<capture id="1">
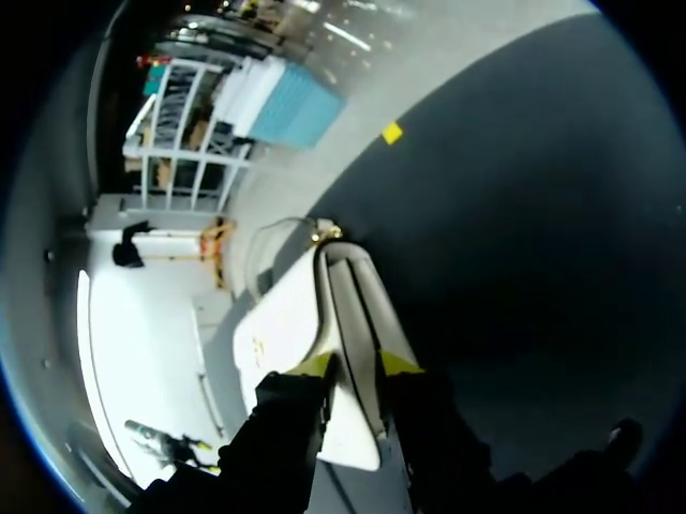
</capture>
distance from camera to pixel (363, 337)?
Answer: 0.12m
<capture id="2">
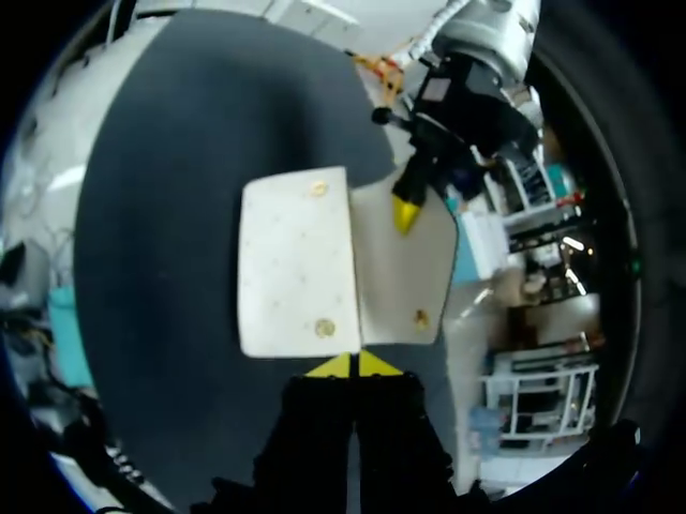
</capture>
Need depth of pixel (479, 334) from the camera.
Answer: 2.92m
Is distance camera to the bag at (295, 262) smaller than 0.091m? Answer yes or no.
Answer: No
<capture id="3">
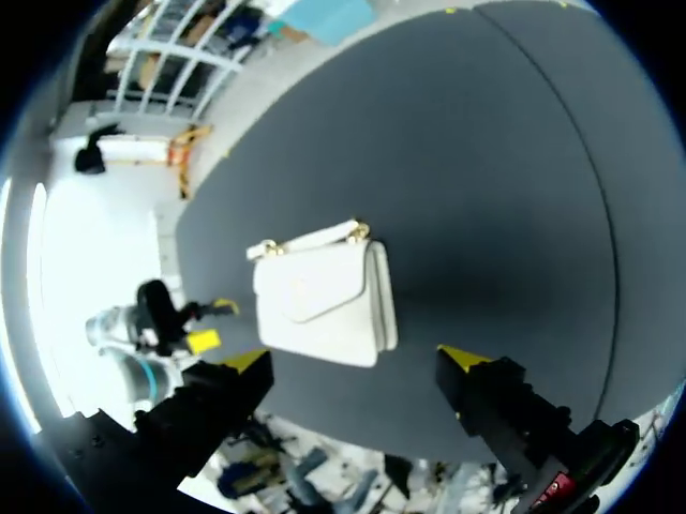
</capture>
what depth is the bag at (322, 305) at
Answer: 0.25m
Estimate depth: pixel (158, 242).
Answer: 1.83m
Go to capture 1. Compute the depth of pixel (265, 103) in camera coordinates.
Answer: 1.02m
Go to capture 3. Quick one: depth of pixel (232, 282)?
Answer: 0.48m
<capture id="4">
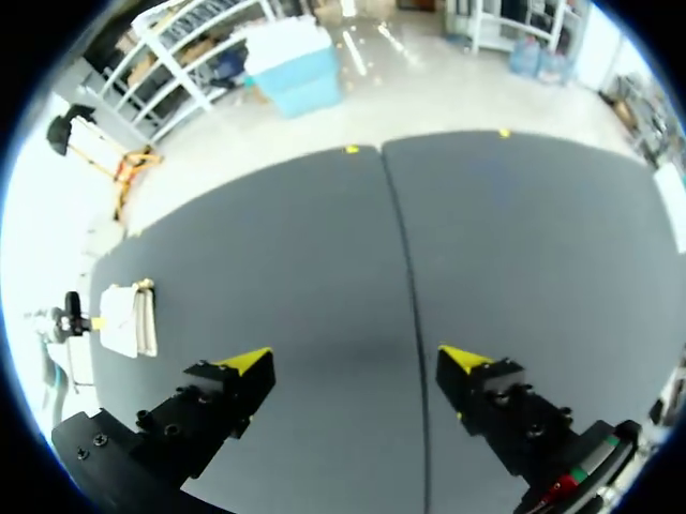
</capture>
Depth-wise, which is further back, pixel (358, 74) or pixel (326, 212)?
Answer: Pixel (358, 74)
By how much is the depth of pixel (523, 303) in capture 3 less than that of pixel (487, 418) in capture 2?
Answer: 1.94m
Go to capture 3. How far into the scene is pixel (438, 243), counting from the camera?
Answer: 0.23m
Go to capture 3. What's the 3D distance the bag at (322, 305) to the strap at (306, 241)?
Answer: 0.12m
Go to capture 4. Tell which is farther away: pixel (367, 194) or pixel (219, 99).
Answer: Pixel (219, 99)
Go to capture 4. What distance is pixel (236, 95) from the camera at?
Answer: 1.81m
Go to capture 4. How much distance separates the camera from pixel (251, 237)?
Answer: 0.31m
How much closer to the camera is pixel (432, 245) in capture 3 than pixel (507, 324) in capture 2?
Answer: 3.57m
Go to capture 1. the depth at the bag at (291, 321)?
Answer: 0.13m
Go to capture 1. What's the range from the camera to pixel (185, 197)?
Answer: 3.04m
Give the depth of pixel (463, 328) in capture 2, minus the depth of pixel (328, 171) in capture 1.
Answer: 1.13m
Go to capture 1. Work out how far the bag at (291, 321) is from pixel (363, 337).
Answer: 0.04m
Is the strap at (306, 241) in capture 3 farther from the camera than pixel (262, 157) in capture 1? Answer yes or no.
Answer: No
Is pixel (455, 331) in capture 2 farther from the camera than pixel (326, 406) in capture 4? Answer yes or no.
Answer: Yes
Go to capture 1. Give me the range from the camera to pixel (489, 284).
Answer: 0.10m
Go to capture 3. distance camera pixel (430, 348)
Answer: 0.25m
